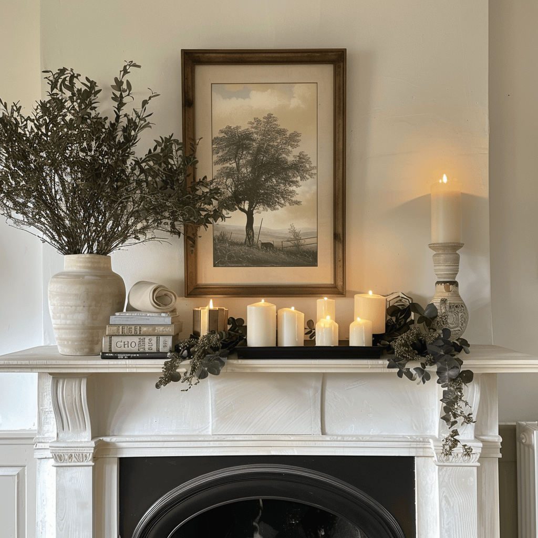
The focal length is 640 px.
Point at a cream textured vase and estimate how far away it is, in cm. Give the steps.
Location: (84, 302)
Endpoints: (73, 354), (94, 254)
Span in the image = sqrt((94 - 73)**2 + (354 - 254)**2) = 102 px
Real span ~ 29.9 cm
Distance from the camera = focal length * real span / span in the image = 640 * 29.9 / 102 = 187.6 cm
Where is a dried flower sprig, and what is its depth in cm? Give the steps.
Location: (200, 356)
Endpoints: (155, 385), (240, 332)
Span in the image = sqrt((240 - 155)**2 + (385 - 332)**2) = 100 px
Real span ~ 28.3 cm
Distance from the camera = focal length * real span / span in the image = 640 * 28.3 / 100 = 181.1 cm
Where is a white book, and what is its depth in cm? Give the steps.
Location: (137, 343)
Endpoints: (103, 344), (174, 342)
Span in the image = sqrt((174 - 103)**2 + (344 - 342)**2) = 71 px
Real span ~ 20.6 cm
Distance from the camera = focal length * real span / span in the image = 640 * 20.6 / 71 = 185.7 cm
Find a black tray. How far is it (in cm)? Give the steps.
Location: (310, 352)
Endpoints: (237, 353), (382, 350)
Span in the image = sqrt((382 - 237)**2 + (353 - 350)**2) = 145 px
Real span ~ 41.6 cm
Distance from the camera = focal length * real span / span in the image = 640 * 41.6 / 145 = 183.6 cm
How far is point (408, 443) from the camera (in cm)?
197.2
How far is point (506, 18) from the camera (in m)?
2.24
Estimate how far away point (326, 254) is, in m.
2.09
